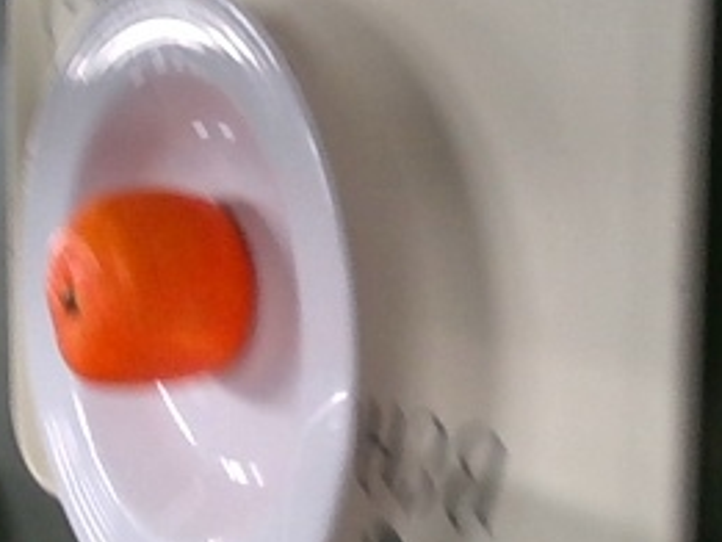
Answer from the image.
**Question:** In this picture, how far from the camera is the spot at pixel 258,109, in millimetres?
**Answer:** 319

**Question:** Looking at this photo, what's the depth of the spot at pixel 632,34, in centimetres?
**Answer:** 24.2

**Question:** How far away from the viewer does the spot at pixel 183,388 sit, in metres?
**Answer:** 0.420

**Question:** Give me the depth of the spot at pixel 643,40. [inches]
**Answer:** 9.5

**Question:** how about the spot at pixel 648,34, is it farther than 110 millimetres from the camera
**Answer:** Yes.

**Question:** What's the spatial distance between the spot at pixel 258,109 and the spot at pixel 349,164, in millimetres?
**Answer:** 33

